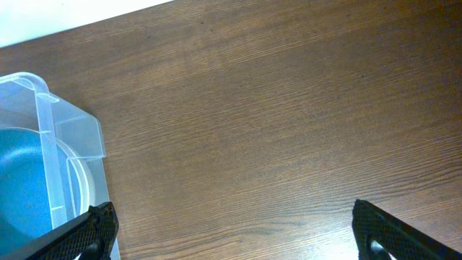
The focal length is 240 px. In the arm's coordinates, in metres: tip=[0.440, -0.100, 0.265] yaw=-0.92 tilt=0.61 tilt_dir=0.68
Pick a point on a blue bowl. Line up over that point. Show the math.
Blue bowl: pixel (24, 205)
Going straight down, the gripper lands at: (233, 183)
Offset right in the image ≈ -0.304 m
Offset up in the image ≈ -0.033 m
Image right, in the arm's axes = (cos(yaw), sin(yaw)) = (cos(-0.92), sin(-0.92)) = (0.606, -0.796)
Image up, in the arm's axes = (-sin(yaw), cos(yaw)) = (0.796, 0.606)
Move = offset right × image right + offset up × image up = -0.304 × (0.606, -0.796) + (-0.033) × (0.796, 0.606) = (-0.210, 0.222) m
Target = tip + move = (0.440, -0.100) + (-0.210, 0.222) = (0.230, 0.122) m
Length of the move = √((-0.210)² + 0.222²) = 0.306 m
Lined up already (within 0.02 m)? 0.306 ≥ 0.02, so no
